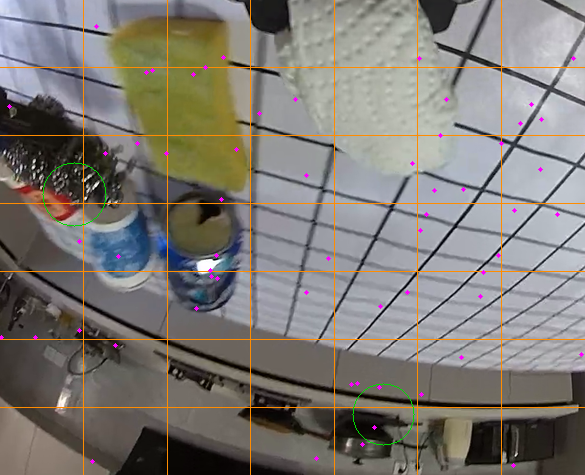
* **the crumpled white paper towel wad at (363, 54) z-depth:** 0.07 m.
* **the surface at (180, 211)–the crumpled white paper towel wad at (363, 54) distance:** 0.21 m.
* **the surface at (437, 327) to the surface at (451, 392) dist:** 1.36 m.
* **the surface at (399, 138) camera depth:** 0.08 m.
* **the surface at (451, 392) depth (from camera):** 1.48 m.
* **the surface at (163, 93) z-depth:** 0.17 m.
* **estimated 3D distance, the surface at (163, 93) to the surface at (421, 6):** 0.14 m.
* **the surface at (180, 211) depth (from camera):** 0.25 m.
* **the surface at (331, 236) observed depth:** 0.28 m.
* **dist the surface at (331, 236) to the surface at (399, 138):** 0.20 m.
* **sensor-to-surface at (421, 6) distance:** 0.07 m.
